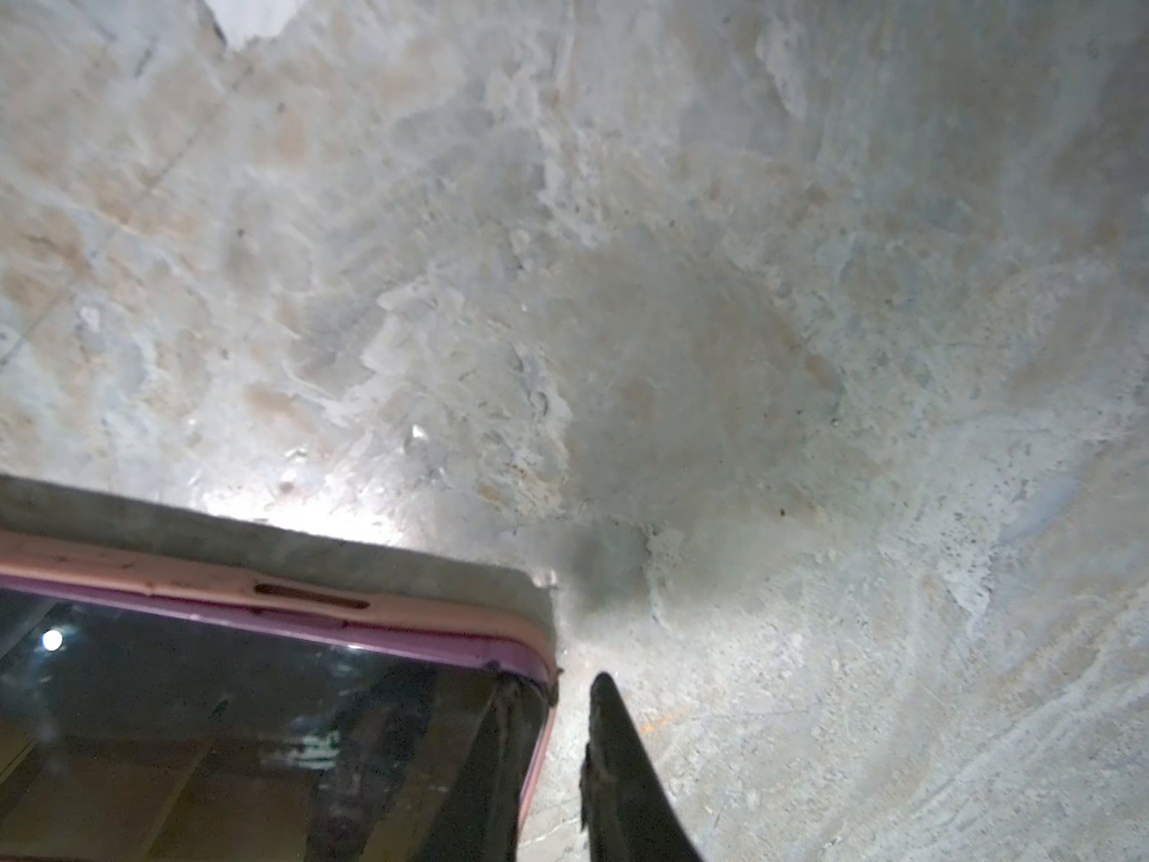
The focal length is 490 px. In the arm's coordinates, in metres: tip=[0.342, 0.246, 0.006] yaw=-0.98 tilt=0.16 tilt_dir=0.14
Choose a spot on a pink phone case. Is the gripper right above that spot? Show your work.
Pink phone case: pixel (141, 562)
Spot straight below the gripper: (541, 652)
Offset right in the picture ~ -0.075 m
Offset up in the picture ~ 0.026 m
Picture right, in the arm's axes = (cos(yaw), sin(yaw)) = (cos(-0.98), sin(-0.98)) = (0.557, -0.830)
Picture up, in the arm's axes = (-sin(yaw), cos(yaw)) = (0.830, 0.557)
Move = offset right * picture right + offset up * picture up = -0.075 * (0.557, -0.830) + 0.026 * (0.830, 0.557) = (-0.020, 0.077) m
New position = tip + move = (0.342, 0.246) + (-0.020, 0.077) = (0.322, 0.323) m
Length of the move = sqrt((-0.020)**2 + 0.077**2) = 0.080 m
Lined up (within 0.02 m)? 0.080 >= 0.02, so no
